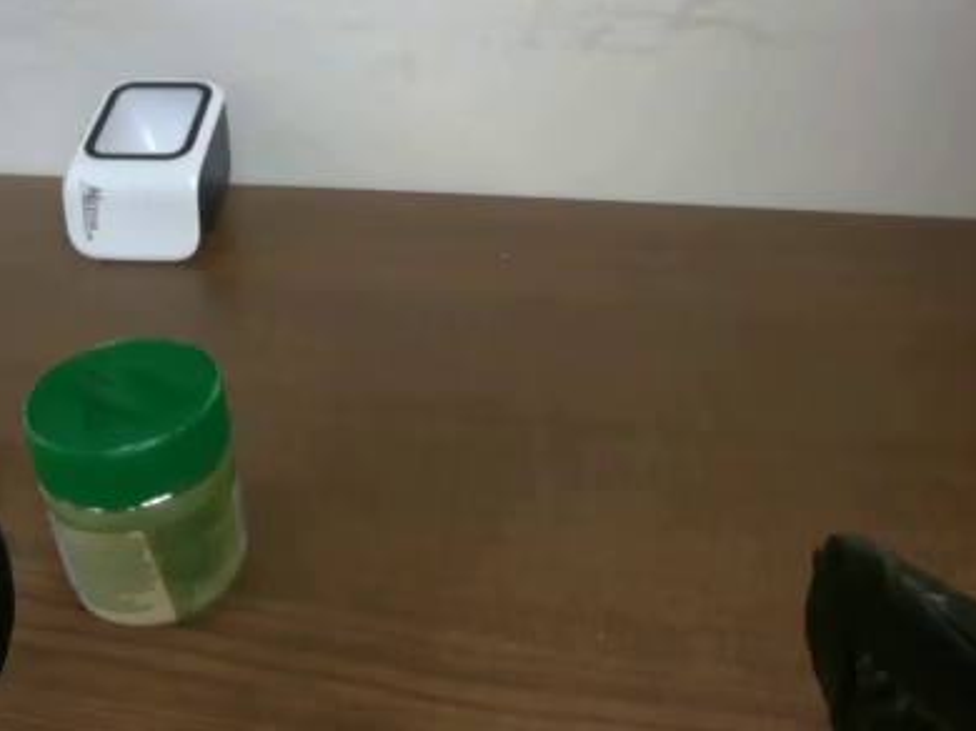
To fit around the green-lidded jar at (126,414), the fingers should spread 5.9 centimeters.
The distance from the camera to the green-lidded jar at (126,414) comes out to 26.2 centimeters.
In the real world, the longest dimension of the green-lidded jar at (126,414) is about 10.1 centimeters.
